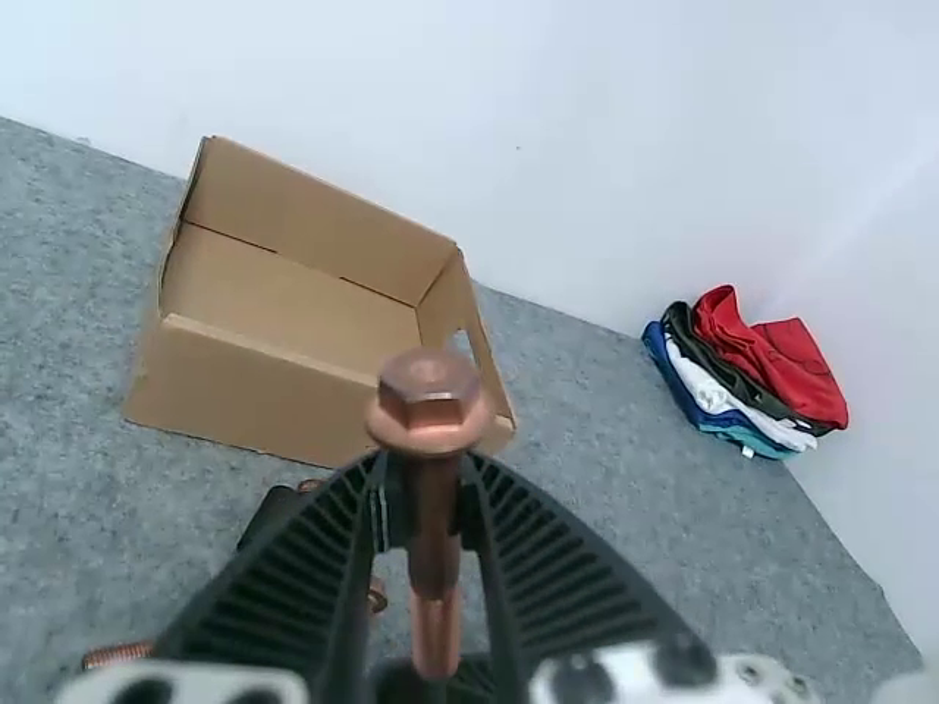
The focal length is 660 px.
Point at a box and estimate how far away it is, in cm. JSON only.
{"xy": [295, 285], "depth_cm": 45.6}
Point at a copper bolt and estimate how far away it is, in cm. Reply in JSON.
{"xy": [429, 414], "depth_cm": 11.1}
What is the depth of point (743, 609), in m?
0.49
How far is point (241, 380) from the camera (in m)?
0.30
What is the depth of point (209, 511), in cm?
30.3
